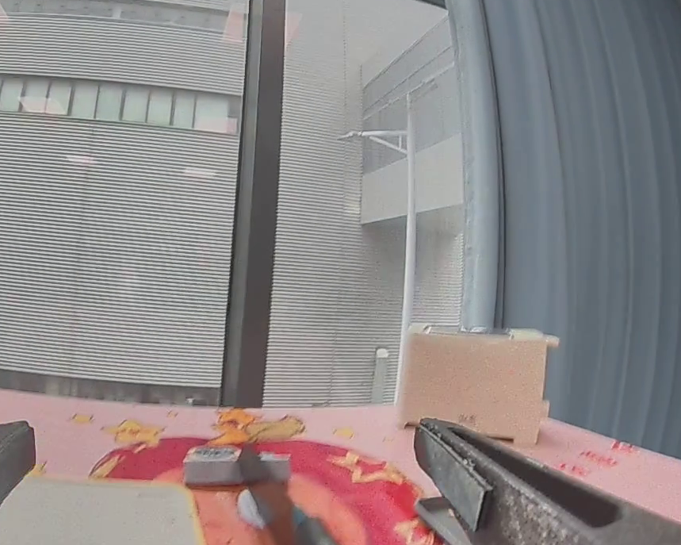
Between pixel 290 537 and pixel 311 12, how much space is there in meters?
1.256

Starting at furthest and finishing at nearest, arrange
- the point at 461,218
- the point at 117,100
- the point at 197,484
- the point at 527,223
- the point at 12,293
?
1. the point at 461,218
2. the point at 527,223
3. the point at 117,100
4. the point at 12,293
5. the point at 197,484

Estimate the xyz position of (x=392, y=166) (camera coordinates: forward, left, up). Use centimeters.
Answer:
(120.2, -15.6, 30.0)

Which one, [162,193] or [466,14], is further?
[466,14]

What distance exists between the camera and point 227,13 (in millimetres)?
1053

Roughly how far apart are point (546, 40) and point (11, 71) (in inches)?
64.30

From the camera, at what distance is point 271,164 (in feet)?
3.184

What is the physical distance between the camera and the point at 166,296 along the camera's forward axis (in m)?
1.013

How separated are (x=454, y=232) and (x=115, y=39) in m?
1.151

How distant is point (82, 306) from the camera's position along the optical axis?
92.0cm

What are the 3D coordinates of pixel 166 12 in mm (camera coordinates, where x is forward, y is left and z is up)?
(977, 463, 757)

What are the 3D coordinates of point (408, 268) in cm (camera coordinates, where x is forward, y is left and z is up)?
(122.9, -19.7, 1.0)

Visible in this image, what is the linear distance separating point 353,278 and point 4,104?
1084 mm

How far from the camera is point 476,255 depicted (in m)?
1.109

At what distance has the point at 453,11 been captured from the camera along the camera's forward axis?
1185 mm

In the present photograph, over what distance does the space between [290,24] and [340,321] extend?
0.852 m

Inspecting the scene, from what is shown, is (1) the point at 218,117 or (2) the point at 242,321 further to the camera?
(1) the point at 218,117

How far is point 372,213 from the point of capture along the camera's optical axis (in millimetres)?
1176

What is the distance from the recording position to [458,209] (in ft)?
4.250

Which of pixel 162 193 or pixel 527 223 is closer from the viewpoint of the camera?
pixel 162 193

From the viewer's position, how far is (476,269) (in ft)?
3.645

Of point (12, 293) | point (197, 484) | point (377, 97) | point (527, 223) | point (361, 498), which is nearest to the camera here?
point (197, 484)

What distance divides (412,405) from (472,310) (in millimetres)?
495
